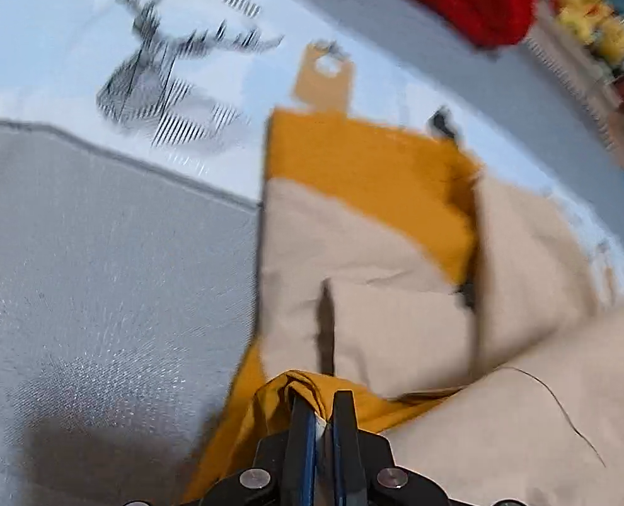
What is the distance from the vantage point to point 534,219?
363 mm

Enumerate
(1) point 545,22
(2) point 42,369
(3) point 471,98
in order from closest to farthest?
(2) point 42,369 → (3) point 471,98 → (1) point 545,22

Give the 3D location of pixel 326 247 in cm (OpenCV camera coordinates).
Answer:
(0.9, -0.4, 24.4)

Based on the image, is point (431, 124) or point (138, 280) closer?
point (138, 280)

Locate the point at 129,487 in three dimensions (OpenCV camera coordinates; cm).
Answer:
(-9.1, 11.1, 14.7)

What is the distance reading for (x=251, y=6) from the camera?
1.128 ft

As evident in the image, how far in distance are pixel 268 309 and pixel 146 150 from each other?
12.9 centimetres

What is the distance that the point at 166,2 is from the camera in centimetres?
29.2

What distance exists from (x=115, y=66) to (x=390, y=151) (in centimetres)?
23.2

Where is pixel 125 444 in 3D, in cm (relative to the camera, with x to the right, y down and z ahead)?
(-9.3, 9.1, 15.5)

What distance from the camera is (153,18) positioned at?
10.88 inches

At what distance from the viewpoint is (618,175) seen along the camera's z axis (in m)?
0.960

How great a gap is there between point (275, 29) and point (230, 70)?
9.5 centimetres

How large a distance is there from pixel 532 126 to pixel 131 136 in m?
0.680

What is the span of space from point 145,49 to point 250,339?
24.2 cm

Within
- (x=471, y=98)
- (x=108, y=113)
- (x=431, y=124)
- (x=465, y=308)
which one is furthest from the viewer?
(x=471, y=98)

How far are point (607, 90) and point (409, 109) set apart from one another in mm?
1257

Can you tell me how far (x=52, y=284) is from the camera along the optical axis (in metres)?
0.168

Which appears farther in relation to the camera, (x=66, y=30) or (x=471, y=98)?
(x=471, y=98)

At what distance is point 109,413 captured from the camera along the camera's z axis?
15.8 cm

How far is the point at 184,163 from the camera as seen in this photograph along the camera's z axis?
23.8 centimetres

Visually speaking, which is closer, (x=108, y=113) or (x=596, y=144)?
(x=108, y=113)

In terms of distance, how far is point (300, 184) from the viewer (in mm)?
259
